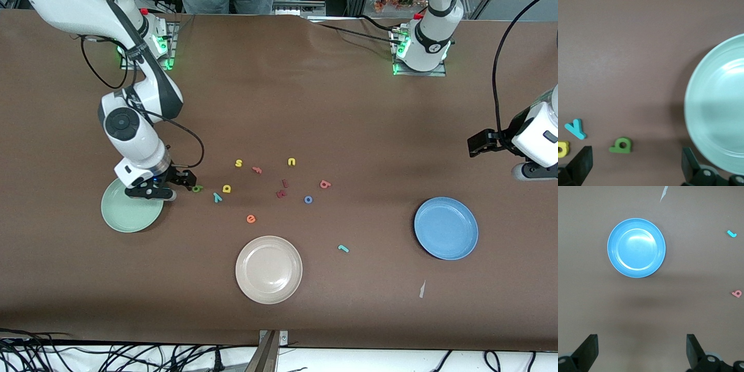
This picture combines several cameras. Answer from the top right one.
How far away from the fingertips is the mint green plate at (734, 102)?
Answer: 6.3 inches
